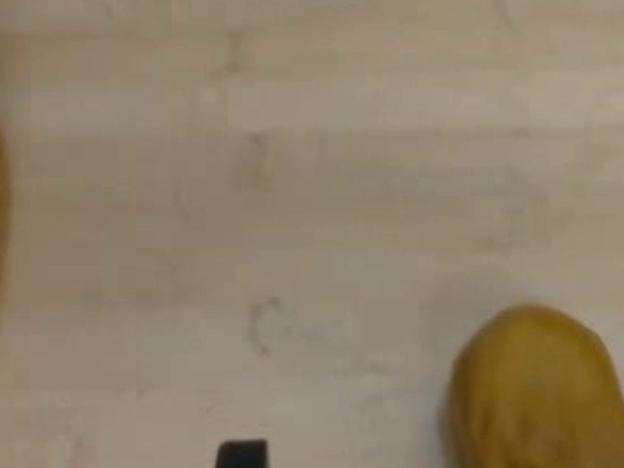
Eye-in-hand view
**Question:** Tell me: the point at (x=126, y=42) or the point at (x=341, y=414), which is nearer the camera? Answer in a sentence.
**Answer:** The point at (x=341, y=414) is nearer the lens.

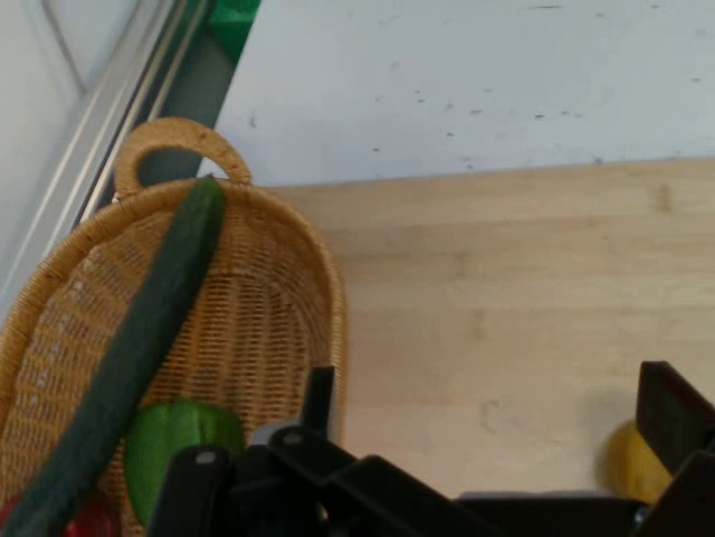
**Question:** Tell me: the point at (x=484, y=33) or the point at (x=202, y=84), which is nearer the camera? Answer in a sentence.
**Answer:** The point at (x=484, y=33) is nearer the lens.

